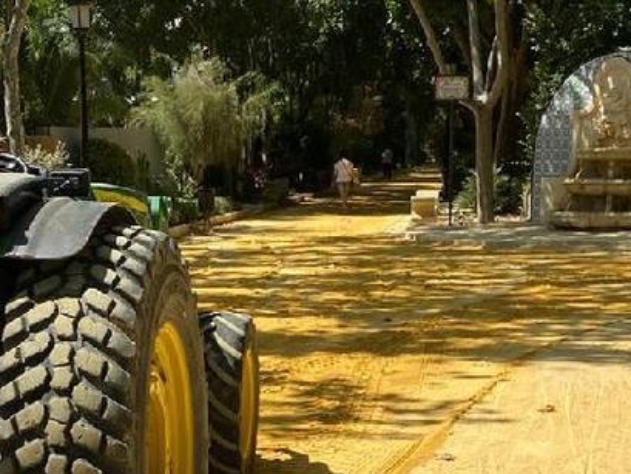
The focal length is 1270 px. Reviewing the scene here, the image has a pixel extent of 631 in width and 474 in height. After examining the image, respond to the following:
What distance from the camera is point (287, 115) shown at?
40079mm

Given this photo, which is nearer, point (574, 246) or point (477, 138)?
point (574, 246)

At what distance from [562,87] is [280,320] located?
12937 millimetres

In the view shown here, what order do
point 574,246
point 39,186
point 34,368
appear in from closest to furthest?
1. point 34,368
2. point 39,186
3. point 574,246

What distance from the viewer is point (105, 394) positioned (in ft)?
11.6

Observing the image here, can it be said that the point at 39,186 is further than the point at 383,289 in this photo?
No

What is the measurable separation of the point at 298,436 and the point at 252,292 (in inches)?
289

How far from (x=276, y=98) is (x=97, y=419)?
1344 inches

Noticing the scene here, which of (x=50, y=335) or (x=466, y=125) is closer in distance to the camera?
(x=50, y=335)

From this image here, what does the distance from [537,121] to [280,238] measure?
6.15 meters

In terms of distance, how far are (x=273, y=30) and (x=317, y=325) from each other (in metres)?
25.6

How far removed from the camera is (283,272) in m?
16.7

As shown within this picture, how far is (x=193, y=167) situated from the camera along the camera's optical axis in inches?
1176

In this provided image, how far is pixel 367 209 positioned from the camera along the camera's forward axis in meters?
31.6

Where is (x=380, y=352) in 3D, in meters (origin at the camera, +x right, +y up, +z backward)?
(0.53, -0.94, -10.26)

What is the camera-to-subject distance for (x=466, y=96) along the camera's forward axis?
23.6m

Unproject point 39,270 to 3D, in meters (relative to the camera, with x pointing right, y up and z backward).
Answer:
(-0.84, -0.10, -3.85)

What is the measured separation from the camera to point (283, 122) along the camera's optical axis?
3960cm

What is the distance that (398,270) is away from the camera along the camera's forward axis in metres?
16.8

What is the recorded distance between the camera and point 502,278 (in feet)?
51.5

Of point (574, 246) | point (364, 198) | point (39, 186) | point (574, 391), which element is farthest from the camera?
point (364, 198)

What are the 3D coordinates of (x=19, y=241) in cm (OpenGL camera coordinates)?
(-90, -1, -386)

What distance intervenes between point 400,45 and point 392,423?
25067 mm
